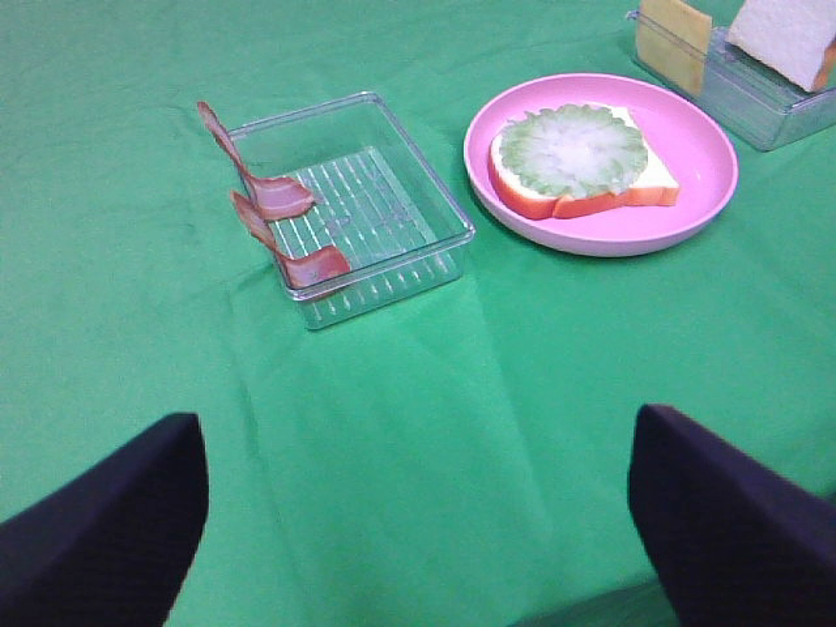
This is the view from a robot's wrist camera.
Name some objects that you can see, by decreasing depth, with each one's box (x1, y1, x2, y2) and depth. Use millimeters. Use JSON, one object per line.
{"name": "white bread slice", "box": [726, 0, 836, 91], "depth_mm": 593}
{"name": "clear plastic tray", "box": [628, 0, 836, 150], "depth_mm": 546}
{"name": "pink plate", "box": [464, 73, 738, 256], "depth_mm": 534}
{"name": "clear plastic tray", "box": [230, 93, 475, 329], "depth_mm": 502}
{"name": "white bread slice", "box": [489, 107, 679, 219], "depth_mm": 497}

